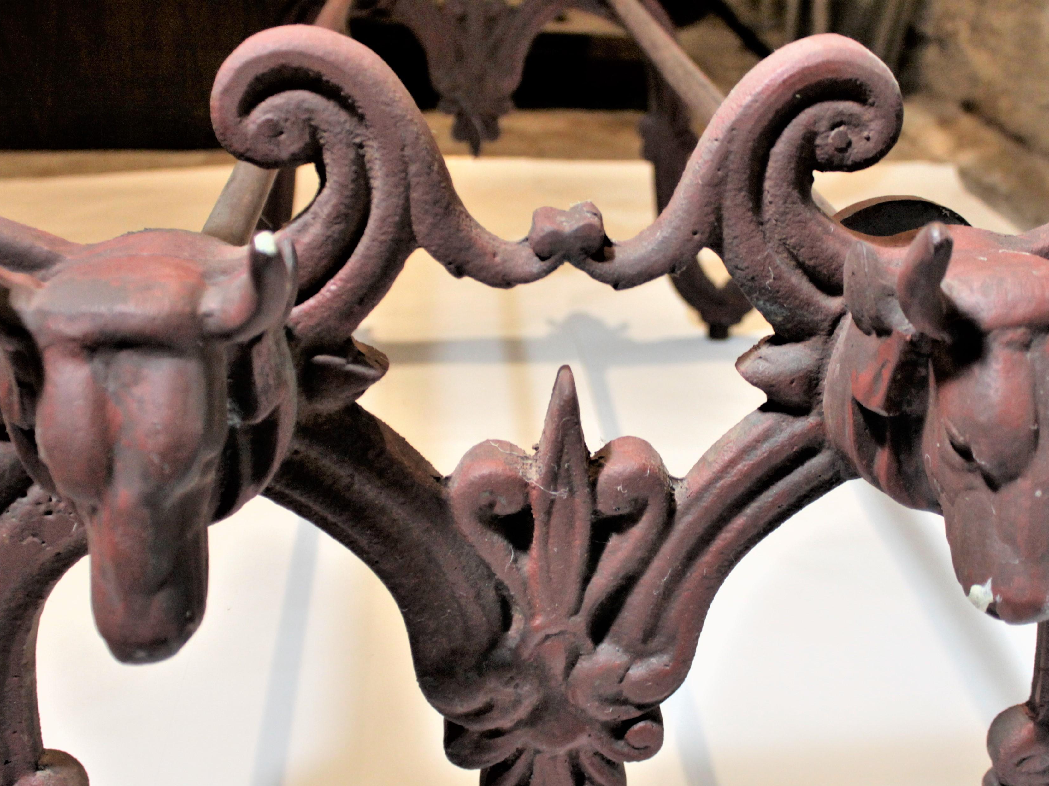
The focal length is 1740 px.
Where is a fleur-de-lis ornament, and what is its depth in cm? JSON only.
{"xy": [558, 619], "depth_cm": 54.0}
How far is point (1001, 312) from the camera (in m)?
0.42
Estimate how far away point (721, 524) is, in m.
0.53
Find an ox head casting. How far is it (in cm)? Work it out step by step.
Location: (140, 400)
Endpoints: (98, 245), (190, 634)
Size in pixels = √((190 − 98)² + (634 − 245)²) = 400 px
Actual size ≈ 9.4 cm
Distance = focal length × actual size ÷ size in pixels = 1740 × 9.4 ÷ 400 = 40.9 cm
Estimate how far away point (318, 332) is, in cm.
48.3
